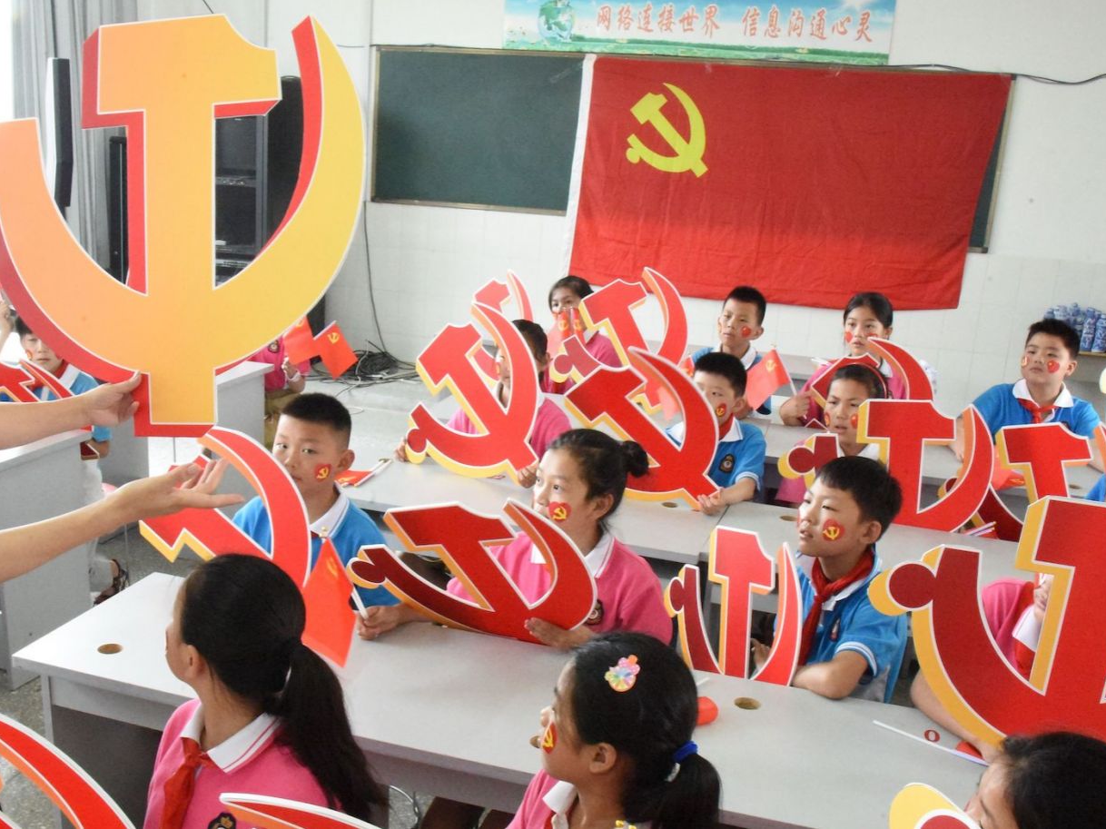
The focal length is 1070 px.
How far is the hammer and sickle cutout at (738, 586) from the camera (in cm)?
200.4
